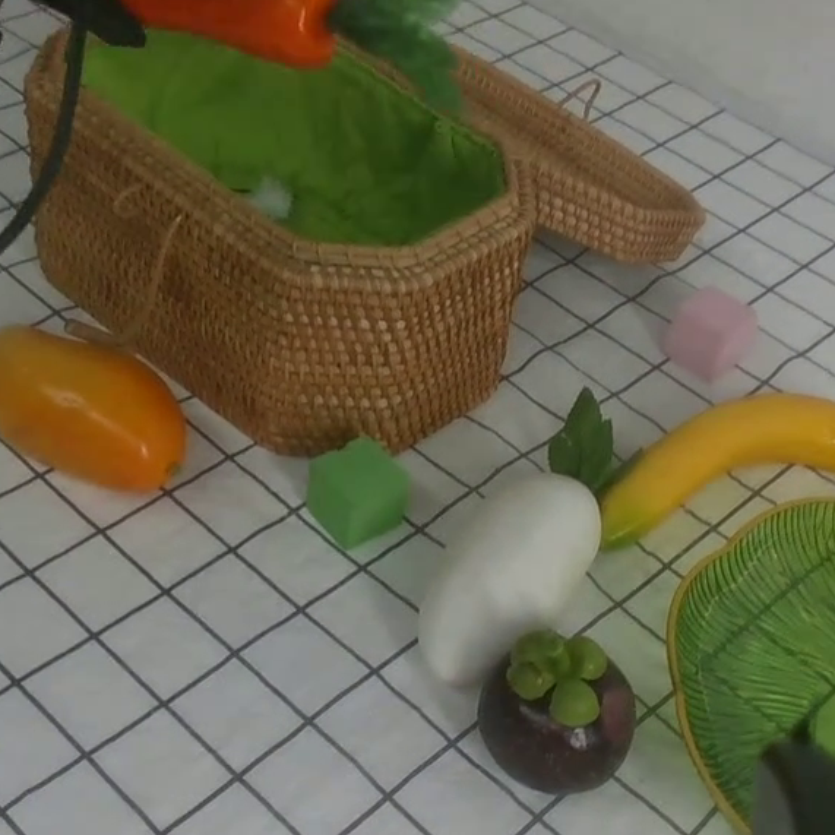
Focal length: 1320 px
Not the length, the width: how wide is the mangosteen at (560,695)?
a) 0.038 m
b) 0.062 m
b)
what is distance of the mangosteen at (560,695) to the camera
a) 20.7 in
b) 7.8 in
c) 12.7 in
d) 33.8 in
a)
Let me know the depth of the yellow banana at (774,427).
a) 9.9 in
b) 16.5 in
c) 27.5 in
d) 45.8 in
c)
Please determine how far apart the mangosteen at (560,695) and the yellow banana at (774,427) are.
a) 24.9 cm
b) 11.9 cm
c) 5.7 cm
a)
